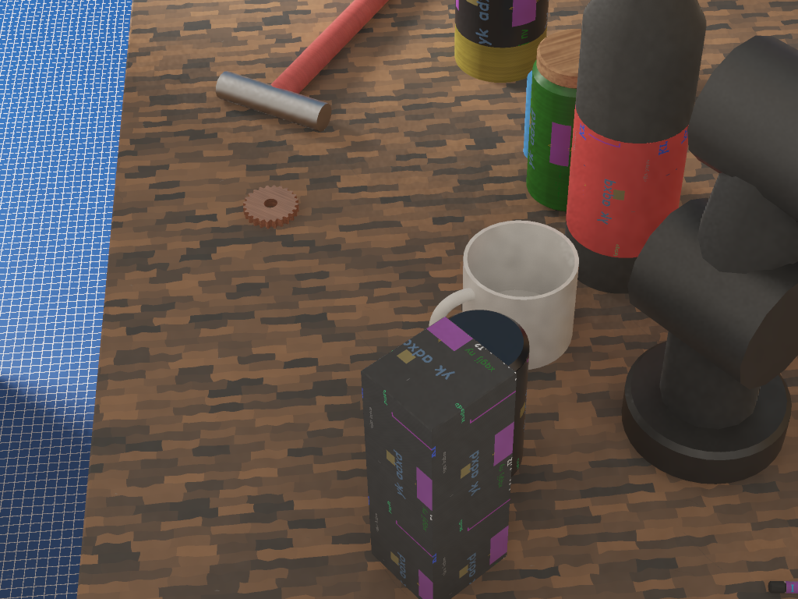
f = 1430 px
For this image, is the point at (442, 315) less than 0.43 metres away from the camera? (yes/no)
=> no
For this image, is the gear located at (270, 214) less than 0.6 metres away from the camera? (yes/no)
=> no
For this image, is the point at (245, 212) less than 0.5 metres away from the camera? (yes/no)
=> no
For this image, is the point at (758, 30) less than 0.65 metres away from the camera? (yes/no)
=> no
For this image, is the hammer located at (299, 74) less than 2.2 metres away from the camera? (yes/no)
=> yes
For this image, is the mug located at (521, 274) less than 2 metres away from the camera? (yes/no)
=> yes
How far away from the viewer does the point at (797, 97) sit? Reply in plain English.
=> The camera is separated from the point at (797, 97) by 0.86 metres.
The box located at (439, 459) — depth? Reply in plain English.
=> Seen from the camera, the box located at (439, 459) lies at a depth of 0.84 metres.
